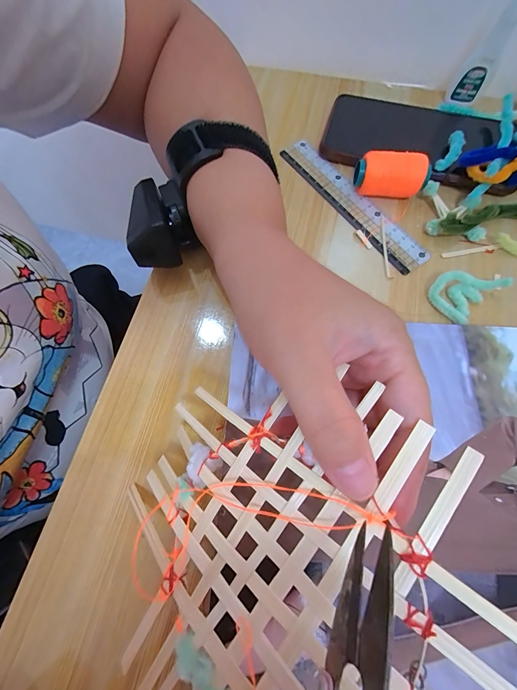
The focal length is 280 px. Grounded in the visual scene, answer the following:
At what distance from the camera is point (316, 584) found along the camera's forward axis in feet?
0.323

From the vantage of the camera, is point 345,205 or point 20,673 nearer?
point 20,673

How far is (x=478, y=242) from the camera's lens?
0.716 feet

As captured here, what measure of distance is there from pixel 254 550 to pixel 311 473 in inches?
1.52

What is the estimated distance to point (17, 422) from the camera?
18.3 centimetres

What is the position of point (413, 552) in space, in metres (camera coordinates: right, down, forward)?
(0.050, 0.067, 0.089)

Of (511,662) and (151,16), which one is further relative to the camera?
(151,16)

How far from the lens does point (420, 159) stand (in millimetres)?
213

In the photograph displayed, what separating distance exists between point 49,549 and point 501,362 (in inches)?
11.71

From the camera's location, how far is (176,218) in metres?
0.185

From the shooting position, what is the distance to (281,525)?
111mm

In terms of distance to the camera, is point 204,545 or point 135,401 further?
point 135,401

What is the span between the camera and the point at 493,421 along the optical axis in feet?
0.558

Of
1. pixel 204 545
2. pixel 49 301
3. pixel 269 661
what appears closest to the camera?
pixel 269 661

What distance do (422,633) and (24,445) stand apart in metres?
0.237

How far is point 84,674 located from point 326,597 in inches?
5.65

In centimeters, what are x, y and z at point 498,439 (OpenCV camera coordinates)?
(14.4, 5.7, 16.6)

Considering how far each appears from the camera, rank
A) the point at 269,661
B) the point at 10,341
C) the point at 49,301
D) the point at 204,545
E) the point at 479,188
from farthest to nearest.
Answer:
the point at 479,188 → the point at 49,301 → the point at 10,341 → the point at 204,545 → the point at 269,661

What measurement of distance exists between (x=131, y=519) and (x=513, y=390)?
0.246m

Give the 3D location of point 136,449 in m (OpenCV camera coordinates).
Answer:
(-0.077, 0.066, 0.174)

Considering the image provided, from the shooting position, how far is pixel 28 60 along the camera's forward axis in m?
0.154

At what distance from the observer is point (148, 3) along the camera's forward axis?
0.179m

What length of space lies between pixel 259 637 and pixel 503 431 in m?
0.171
